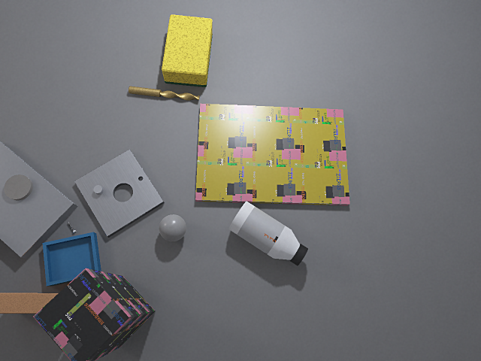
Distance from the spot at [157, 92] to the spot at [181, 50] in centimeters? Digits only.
8.0
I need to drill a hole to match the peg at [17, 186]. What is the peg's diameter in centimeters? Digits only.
3.8
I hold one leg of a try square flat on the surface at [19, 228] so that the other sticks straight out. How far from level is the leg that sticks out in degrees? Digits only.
90
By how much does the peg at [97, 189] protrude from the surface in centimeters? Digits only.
0.8
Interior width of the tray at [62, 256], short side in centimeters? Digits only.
5.3
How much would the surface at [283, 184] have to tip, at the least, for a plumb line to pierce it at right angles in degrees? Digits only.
0
